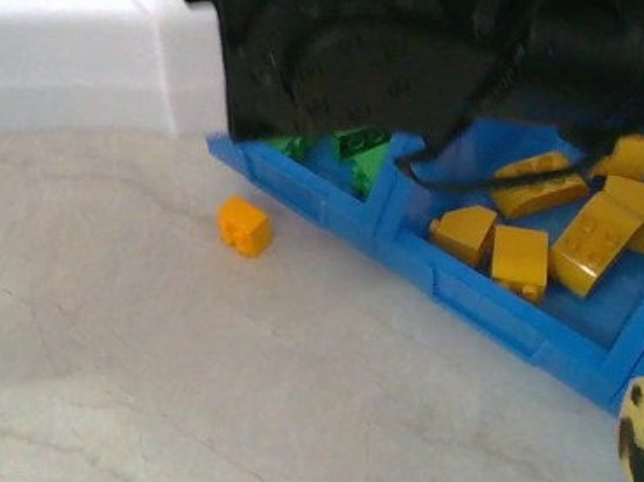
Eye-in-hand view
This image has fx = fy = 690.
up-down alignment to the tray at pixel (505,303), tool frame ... Down by 16.4 cm
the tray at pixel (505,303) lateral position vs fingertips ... Right by 12.6 cm
